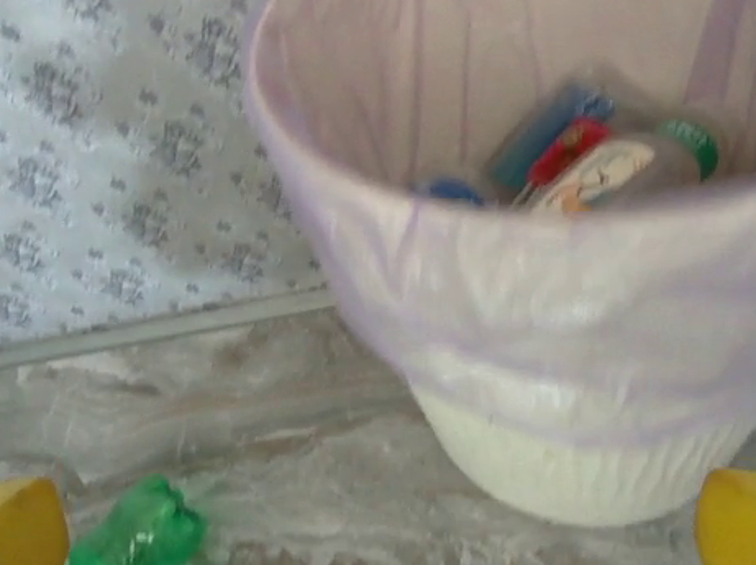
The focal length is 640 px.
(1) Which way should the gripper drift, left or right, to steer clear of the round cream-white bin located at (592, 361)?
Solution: left
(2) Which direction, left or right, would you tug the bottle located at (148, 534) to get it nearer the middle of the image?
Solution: right
